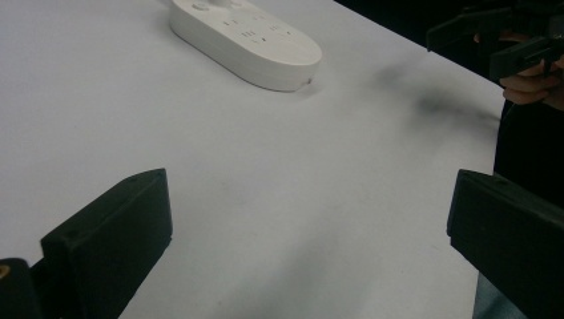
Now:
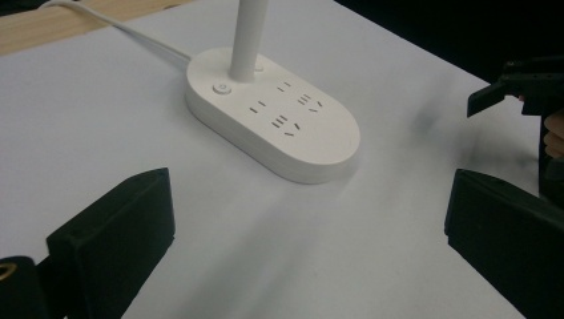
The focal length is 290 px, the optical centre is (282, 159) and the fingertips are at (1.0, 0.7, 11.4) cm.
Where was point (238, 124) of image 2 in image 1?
[212, 29]
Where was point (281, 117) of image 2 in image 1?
[250, 32]
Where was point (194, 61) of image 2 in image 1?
out of view
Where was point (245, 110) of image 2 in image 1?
[219, 22]
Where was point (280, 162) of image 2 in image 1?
[245, 63]
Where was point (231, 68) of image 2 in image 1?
out of view
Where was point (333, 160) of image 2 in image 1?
[296, 62]
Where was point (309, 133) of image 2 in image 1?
[275, 45]
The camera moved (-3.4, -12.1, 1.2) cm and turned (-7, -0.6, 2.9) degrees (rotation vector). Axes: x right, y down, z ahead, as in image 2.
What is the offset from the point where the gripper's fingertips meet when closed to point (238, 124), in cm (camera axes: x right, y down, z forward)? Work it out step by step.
In image 1: (212, 29)
Lens distortion: small
Without the rotation = (212, 29) rotated by (7, 0.6, -2.9) degrees = (203, -12)
Parallax in y = -12 − 124 = -136 px
Pixels from centre = -12 − 159 = -171 px
Depth = (focal length × move down − pixels from centre × move ahead) / parallax = (290 × (-12.1) − (-171) × 1.2) / (-136) = (-3509 − (-205.2)) / (-136) = -3303.8 / (-136) = 24.3 cm
Right of the camera = (x − centre x) × depth / focal length = (238 − 282) × 24.3 / 290 = -3.7 cm
Down from the camera = (y − centre y) × depth / focal length = (124 − 159) × 24.3 / 290 = -2.9 cm
Offset = (right, down, depth) − fingertips = (-3.7, -2.9, 24.3) − (1.0, 0.7, 11.4) = (-4.7, -3.6, 12.9) cm
If I closed now, would that point be between the fingertips? no
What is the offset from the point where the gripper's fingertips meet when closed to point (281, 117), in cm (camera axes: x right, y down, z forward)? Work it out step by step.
In image 1: (250, 32)
Lens distortion: small
Without the rotation = (250, 32) rotated by (7, 0.6, -2.9) degrees = (243, -11)
Parallax in y = -11 − 117 = -128 px
Pixels from centre = -11 − 159 = -170 px
Depth = (focal length × move down − pixels from centre × move ahead) / parallax = (290 × (-12.1) − (-170) × 1.2) / (-128) = (-3509 − (-204)) / (-128) = -3305 / (-128) = 25.8 cm
Right of the camera = (x − centre x) × depth / focal length = (281 − 282) × 25.8 / 290 = -0.1 cm
Down from the camera = (y − centre y) × depth / focal length = (117 − 159) × 25.8 / 290 = -3.7 cm
Offset = (right, down, depth) − fingertips = (-0.1, -3.7, 25.8) − (1.0, 0.7, 11.4) = (-1.1, -4.4, 14.4) cm
If I closed now, would that point be between the fingertips? no
